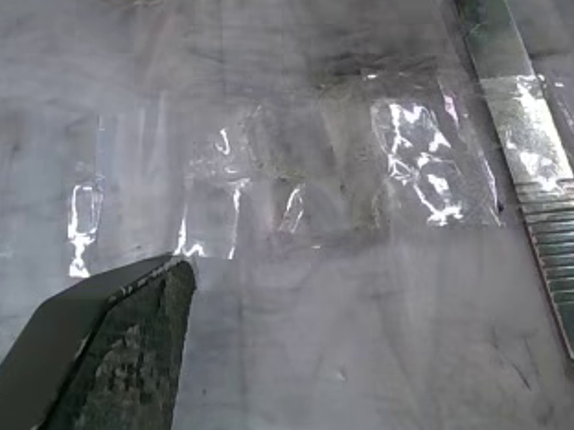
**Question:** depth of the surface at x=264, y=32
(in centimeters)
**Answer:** around 13.8 cm

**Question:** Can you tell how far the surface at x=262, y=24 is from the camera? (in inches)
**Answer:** around 5.5 in

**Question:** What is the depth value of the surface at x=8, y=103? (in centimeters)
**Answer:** around 12.5 cm

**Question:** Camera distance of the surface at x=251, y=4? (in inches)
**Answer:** around 5.7 in

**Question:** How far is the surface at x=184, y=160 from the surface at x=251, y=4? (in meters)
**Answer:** around 0.045 m

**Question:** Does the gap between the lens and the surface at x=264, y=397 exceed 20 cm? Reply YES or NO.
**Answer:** NO

